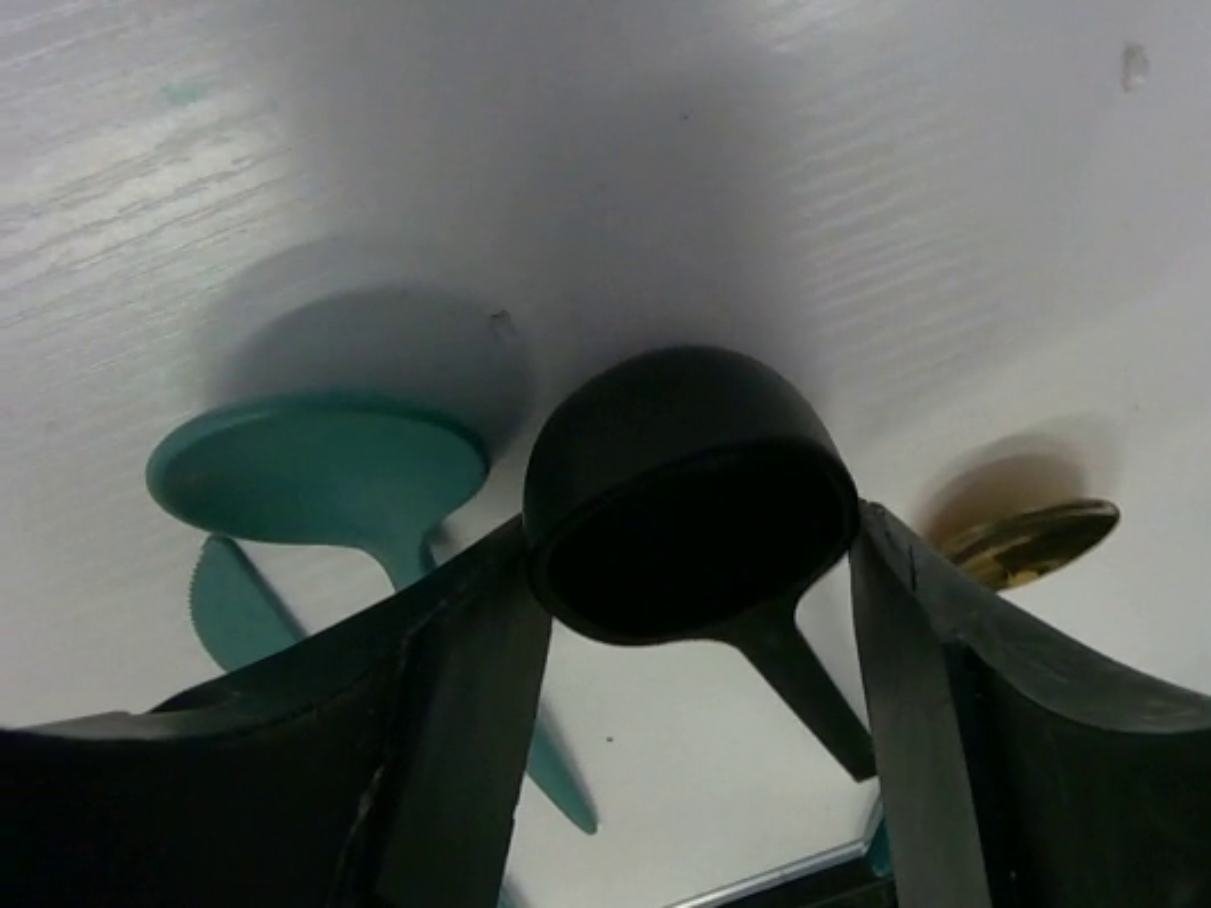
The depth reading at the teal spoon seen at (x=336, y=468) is 122 mm.
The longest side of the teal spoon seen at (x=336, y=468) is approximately 41 mm.
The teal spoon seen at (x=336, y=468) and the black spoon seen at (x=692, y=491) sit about 51 mm from each other.
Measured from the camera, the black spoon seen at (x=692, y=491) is 139 mm away.
